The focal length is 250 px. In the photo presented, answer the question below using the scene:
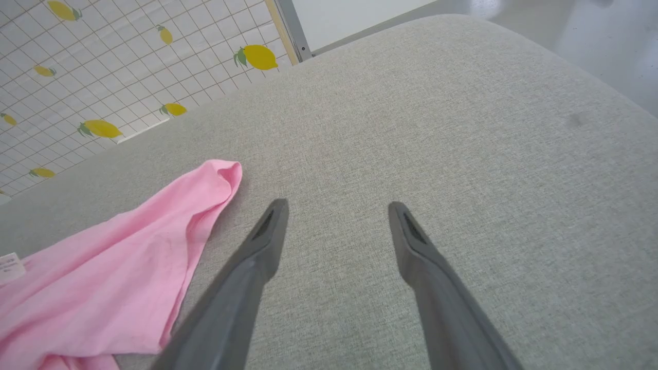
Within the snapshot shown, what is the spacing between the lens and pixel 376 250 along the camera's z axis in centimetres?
16.3

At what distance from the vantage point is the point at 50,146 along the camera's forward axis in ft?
2.721

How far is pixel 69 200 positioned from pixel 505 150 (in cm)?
47.2

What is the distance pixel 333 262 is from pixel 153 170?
24.0 centimetres

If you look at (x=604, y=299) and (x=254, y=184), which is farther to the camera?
(x=254, y=184)

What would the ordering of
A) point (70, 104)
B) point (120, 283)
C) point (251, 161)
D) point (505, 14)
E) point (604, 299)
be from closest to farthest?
point (604, 299) < point (120, 283) < point (251, 161) < point (70, 104) < point (505, 14)

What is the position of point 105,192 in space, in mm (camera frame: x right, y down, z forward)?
(-256, 11, 284)

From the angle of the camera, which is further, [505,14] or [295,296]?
[505,14]

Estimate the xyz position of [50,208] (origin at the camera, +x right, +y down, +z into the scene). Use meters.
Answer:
(-0.357, 0.033, 0.309)

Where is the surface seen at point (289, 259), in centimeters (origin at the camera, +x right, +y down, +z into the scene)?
(-2.7, 5.2, 17.3)

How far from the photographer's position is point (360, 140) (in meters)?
0.222

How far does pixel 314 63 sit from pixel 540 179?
0.287 m

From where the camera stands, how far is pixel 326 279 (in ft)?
0.525

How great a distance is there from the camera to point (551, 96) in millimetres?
207

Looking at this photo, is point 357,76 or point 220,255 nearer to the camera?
point 220,255

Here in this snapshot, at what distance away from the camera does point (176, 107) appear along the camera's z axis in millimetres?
832

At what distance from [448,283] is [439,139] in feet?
0.523

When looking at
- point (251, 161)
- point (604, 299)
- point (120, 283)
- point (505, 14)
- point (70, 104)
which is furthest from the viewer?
point (505, 14)

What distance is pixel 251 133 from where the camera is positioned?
0.882ft

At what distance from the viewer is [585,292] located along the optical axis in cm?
12.9

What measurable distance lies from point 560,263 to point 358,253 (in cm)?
11.4

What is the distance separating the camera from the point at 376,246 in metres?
0.164

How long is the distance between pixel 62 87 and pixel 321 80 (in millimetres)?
885
